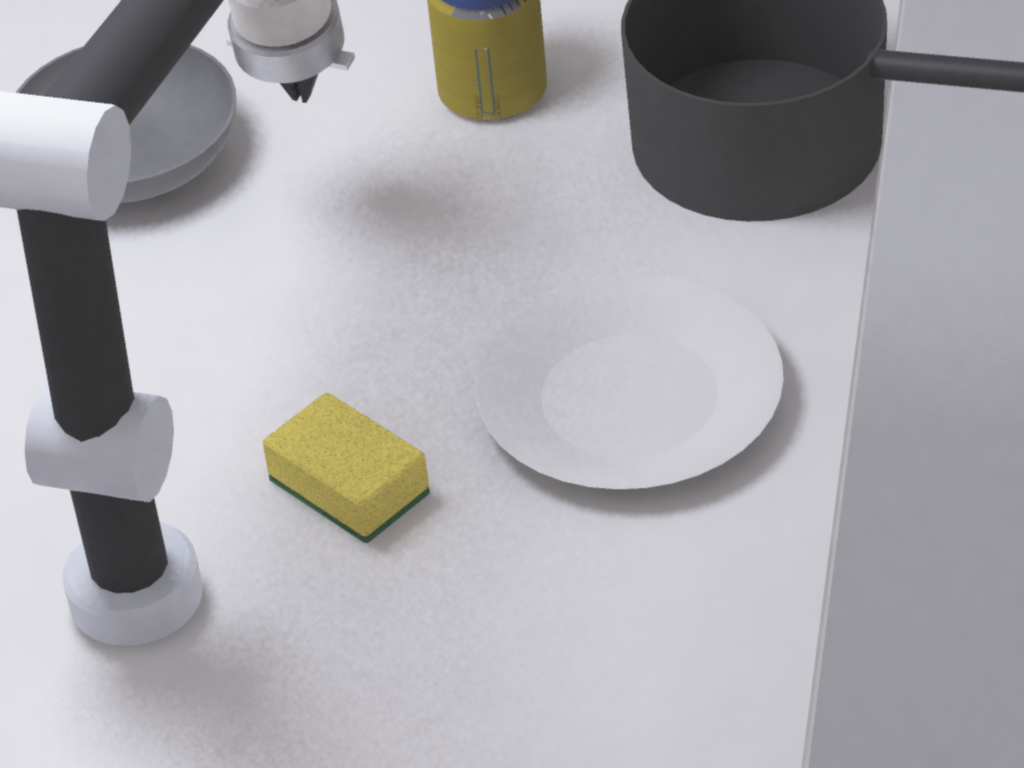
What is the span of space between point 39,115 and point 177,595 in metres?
0.383

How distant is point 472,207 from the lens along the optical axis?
2.429m

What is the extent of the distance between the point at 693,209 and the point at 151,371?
0.428 meters

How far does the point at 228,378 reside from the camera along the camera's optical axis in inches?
91.05

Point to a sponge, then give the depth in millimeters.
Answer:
(346, 467), 2181 millimeters

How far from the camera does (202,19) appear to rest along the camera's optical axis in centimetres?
206.4

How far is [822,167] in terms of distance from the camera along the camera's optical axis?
7.773ft

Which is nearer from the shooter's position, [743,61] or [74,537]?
[74,537]

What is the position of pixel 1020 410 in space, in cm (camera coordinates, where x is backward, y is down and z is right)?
(-328.1, 2.7, 52.6)

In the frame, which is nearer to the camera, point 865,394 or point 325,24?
point 325,24

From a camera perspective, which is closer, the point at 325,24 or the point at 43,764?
the point at 43,764

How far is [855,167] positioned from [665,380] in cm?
25.3

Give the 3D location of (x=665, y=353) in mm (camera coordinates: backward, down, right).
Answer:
(-2292, -22, 111)

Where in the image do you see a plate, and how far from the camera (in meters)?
(628, 381), 2.274 meters

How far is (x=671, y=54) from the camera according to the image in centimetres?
249.5

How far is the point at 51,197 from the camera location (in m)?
1.889

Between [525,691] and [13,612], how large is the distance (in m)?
0.361

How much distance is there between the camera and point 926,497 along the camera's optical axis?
320.2 cm

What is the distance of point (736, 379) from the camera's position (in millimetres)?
2260
